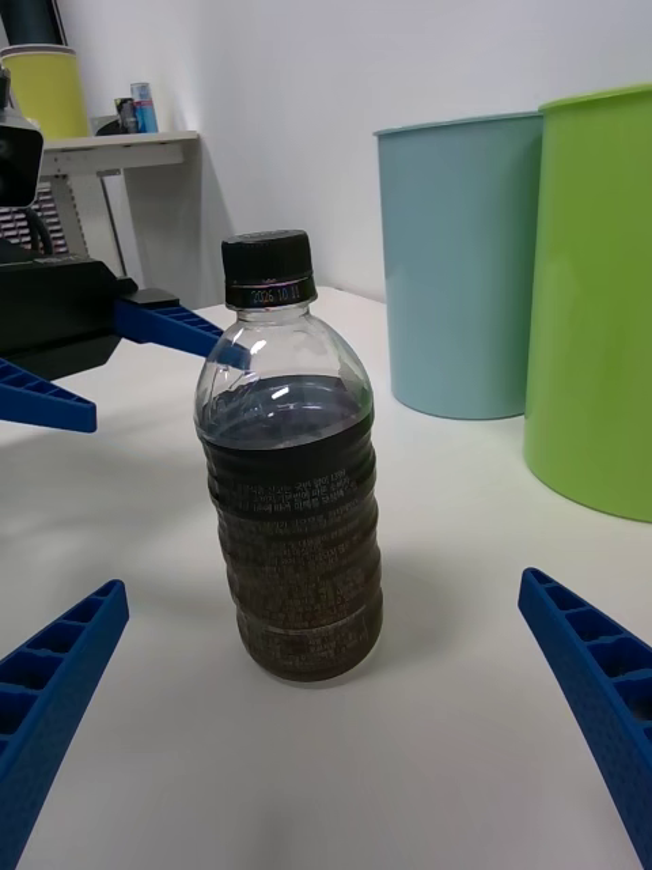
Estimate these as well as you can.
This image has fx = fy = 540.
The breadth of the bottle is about 63mm.
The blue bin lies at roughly 389mm from the camera.
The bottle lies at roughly 182mm from the camera.
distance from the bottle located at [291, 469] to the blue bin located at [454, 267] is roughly 270mm
